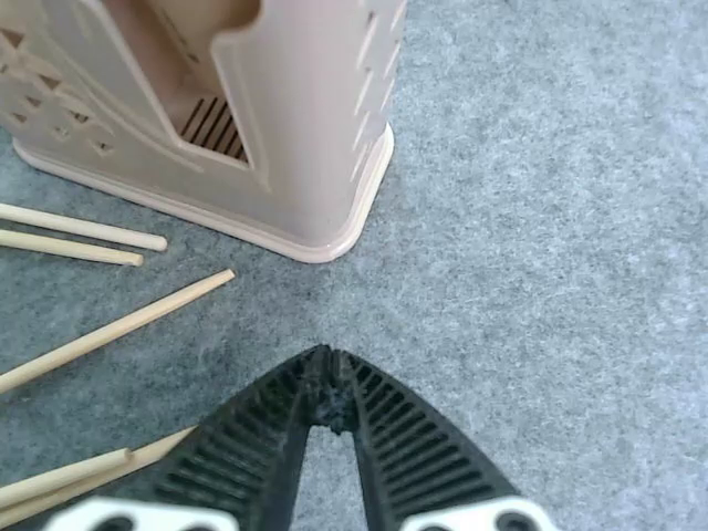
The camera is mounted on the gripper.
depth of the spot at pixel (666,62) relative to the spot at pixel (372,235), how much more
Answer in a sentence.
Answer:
How much farther the spot at pixel (666,62) is than the spot at pixel (372,235) from the camera: 30 mm.
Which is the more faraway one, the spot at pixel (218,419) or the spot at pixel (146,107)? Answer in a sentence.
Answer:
Between the spot at pixel (218,419) and the spot at pixel (146,107), the greater distance from the camera belongs to the spot at pixel (146,107).
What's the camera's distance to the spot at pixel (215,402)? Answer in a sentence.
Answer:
Looking through the camera, the spot at pixel (215,402) is about 166 mm away.
